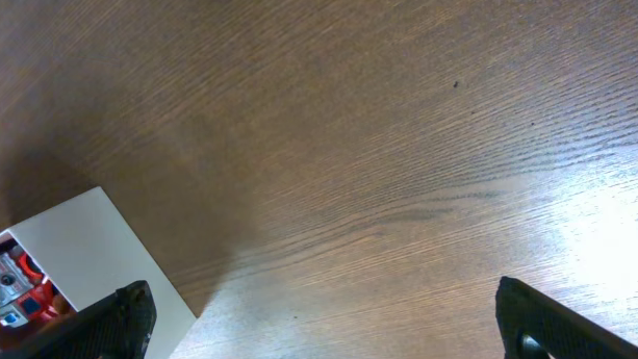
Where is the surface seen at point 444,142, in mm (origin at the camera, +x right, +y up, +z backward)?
(95, 28, -255)

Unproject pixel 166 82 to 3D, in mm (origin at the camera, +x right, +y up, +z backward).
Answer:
(-135, 85, -294)

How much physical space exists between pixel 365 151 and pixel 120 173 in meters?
0.25

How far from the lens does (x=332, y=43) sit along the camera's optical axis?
249 millimetres

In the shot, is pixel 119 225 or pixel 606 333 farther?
pixel 119 225

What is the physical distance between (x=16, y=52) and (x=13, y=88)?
1.58 inches

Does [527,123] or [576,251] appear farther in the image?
[576,251]

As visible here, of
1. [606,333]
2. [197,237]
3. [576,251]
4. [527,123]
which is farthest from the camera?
[197,237]

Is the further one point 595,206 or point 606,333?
point 595,206

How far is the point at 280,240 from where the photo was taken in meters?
0.33

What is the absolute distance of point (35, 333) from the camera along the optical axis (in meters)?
0.39

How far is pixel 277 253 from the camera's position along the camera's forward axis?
333 mm

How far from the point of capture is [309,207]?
0.30 m

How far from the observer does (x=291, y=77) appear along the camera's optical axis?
0.27 meters

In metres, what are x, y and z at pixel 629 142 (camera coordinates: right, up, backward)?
(0.209, 0.025, -0.226)

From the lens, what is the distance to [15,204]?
0.40 m

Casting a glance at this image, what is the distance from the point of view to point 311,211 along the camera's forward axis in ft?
1.00

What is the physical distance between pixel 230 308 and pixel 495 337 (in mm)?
269

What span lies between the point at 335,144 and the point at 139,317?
209 mm

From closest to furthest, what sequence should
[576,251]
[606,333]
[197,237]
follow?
1. [606,333]
2. [576,251]
3. [197,237]

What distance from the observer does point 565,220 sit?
255 mm

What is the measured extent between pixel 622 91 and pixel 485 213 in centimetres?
11.8

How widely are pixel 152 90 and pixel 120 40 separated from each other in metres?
0.05
